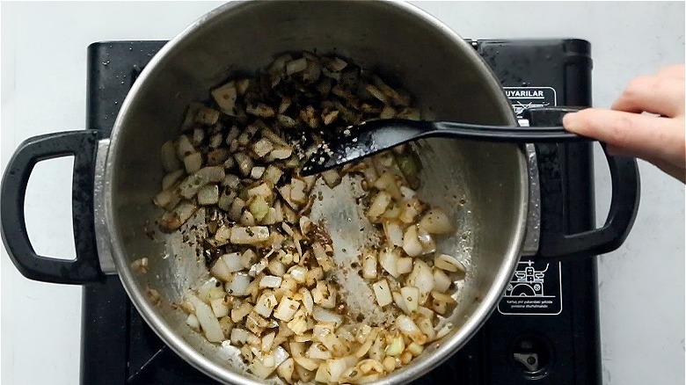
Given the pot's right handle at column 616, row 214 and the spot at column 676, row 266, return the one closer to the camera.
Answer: pot's right handle at column 616, row 214
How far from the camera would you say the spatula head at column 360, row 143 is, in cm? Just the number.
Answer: 62.4
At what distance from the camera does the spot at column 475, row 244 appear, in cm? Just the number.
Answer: 64.9
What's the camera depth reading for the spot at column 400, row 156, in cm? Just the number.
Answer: 66.5
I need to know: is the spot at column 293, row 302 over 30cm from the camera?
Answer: yep
